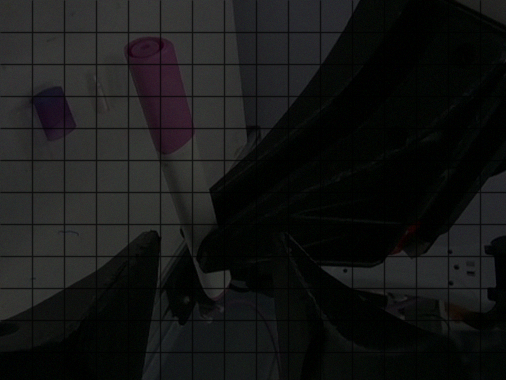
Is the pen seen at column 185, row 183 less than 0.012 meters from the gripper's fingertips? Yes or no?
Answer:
No.
